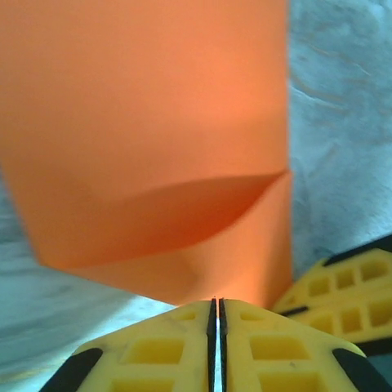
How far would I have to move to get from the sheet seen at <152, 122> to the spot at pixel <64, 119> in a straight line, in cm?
2.4 centimetres
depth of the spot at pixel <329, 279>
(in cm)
13.4 centimetres
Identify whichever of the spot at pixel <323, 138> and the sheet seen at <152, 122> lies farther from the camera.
the spot at pixel <323, 138>
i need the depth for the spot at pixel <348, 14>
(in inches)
5.2 inches
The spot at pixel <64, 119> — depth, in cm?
7.9 centimetres
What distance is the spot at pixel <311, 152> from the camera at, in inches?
5.4 inches
